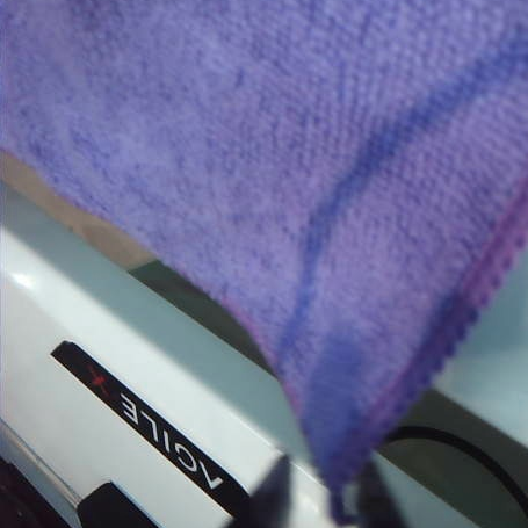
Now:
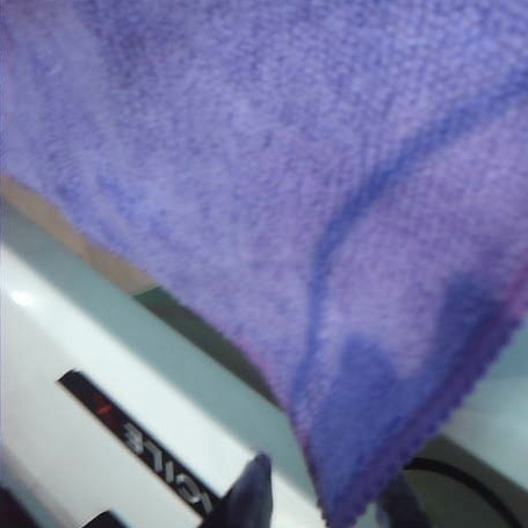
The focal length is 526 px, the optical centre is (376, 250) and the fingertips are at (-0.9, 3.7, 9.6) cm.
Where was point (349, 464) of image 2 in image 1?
[342, 420]
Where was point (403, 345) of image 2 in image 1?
[389, 299]
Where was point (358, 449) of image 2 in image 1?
[350, 404]
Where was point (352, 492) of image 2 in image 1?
[346, 448]
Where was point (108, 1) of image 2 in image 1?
out of view
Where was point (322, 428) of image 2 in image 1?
[312, 385]
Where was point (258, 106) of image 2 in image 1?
[227, 40]
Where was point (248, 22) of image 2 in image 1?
out of view
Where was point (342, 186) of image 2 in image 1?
[320, 125]
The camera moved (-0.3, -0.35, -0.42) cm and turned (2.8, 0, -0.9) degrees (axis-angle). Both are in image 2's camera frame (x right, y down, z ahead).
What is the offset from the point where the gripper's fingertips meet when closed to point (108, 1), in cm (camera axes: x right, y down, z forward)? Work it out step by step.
Same point in image 1: out of view, so can't triangulate
Depth ≈ 10.0 cm
Right of the camera = (x - centre x) · depth / focal length = (108 - 376) · 10.0 / 526 = -5.1 cm
Down from the camera = (y - centre y) · depth / focal length = (1 - 250) · 10.0 / 526 = -4.7 cm
Offset = (right, down, depth) - fingertips = (-5.1, -4.7, 10.0) - (-0.9, 3.7, 9.6) = (-4.2, -8.4, 0.4) cm
If I closed now, would that point be between the fingertips? no
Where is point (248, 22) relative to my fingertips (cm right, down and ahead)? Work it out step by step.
Same point in image 1: out of view, so can't triangulate
Depth ≈ 8.9 cm
Right of the camera = (x - centre x) · depth / focal length = (248 - 376) · 8.9 / 526 = -2.2 cm
Down from the camera = (y - centre y) · depth / focal length = (22 - 250) · 8.9 / 526 = -3.9 cm
Offset = (right, down, depth) - fingertips = (-2.2, -3.9, 8.9) - (-0.9, 3.7, 9.6) = (-1.3, -7.6, -0.7) cm
If I closed now, would that point be between the fingertips? no
